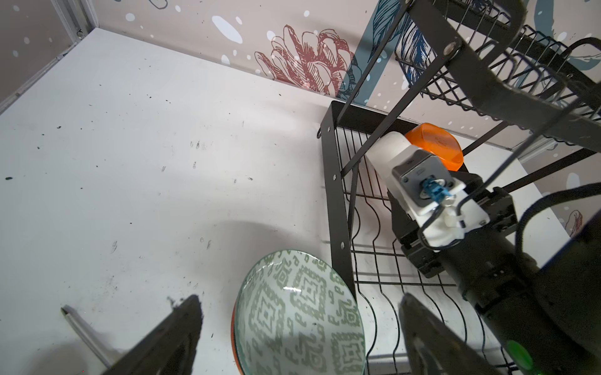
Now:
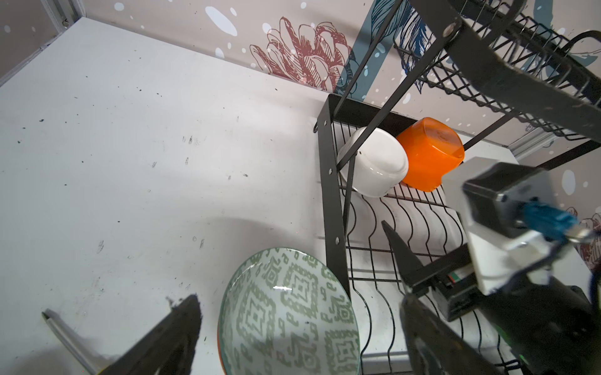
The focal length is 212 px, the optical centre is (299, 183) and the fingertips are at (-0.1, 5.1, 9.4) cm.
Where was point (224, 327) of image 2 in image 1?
[239, 320]
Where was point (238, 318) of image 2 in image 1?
[250, 314]
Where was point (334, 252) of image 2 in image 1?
[339, 256]
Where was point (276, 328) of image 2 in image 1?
[285, 327]
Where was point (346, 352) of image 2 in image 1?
[352, 354]
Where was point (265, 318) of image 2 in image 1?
[275, 317]
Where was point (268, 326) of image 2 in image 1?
[277, 324]
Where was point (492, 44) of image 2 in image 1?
[491, 64]
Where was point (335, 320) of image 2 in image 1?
[341, 323]
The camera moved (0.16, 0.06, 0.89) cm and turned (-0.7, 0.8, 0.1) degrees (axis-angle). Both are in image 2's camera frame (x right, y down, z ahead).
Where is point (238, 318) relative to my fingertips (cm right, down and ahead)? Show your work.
In image 1: (250, 314)
Lens distortion: small
With the camera's turn undone = (250, 314) rotated by (0.7, -0.8, -0.1) degrees = (247, 311)
Shift in x = 247 - 238 = 9 px, too small to triangulate
Depth by eye ≈ 18.4 cm
Right of the camera ≈ -5.3 cm
Down from the camera ≈ 11.1 cm
From the fingertips = (right, down, depth) - fingertips = (-5.3, 11.1, 18.4) - (-0.1, 5.1, 9.4) = (-5.2, 6.0, 9.0) cm
Would closing now pinch that exact spot? no
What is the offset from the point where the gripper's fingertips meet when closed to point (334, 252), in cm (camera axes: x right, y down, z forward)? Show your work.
In image 1: (339, 256)
Lens distortion: small
With the camera's turn undone = (339, 256) rotated by (0.7, -0.8, -0.1) degrees = (336, 253)
Shift in x = 336 - 334 = 2 px, too small to triangulate
Depth by eye ≈ 25.3 cm
Right of the camera ≈ 4.2 cm
Down from the camera ≈ 7.8 cm
From the fingertips = (right, down, depth) - fingertips = (4.2, 7.8, 25.3) - (-0.1, 5.1, 9.4) = (4.3, 2.7, 15.9) cm
Would closing now pinch that exact spot? no
